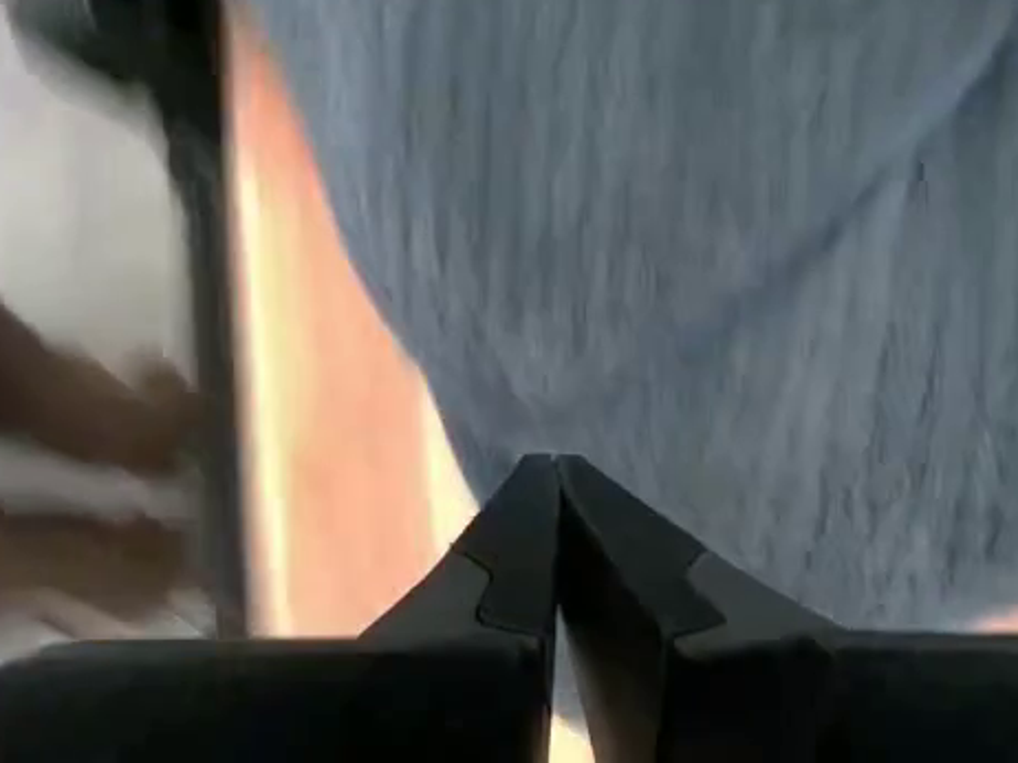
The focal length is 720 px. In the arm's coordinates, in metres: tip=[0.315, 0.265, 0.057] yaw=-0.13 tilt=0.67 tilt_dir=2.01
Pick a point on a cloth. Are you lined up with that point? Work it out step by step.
Cloth: at (774, 241)
Going straight down, the gripper lands at: (647, 496)
Offset right in the image: about 0.031 m
Offset up in the image: about 0.055 m
Image right, in the arm's axes = (cos(yaw), sin(yaw)) = (cos(-0.13), sin(-0.13)) = (0.992, -0.130)
Image up, in the arm's axes = (-sin(yaw), cos(yaw)) = (0.130, 0.992)
Move = offset right * image right + offset up * image up = 0.031 * (0.992, -0.130) + 0.055 * (0.130, 0.992) = (0.038, 0.051) m
Target = tip + move = (0.315, 0.265) + (0.038, 0.051) = (0.353, 0.316) m
Distance to move = sqrt(0.038^2 + 0.051^2) = 0.064 m
Lined up (within 0.02 m)? 0.064 >= 0.02, so no
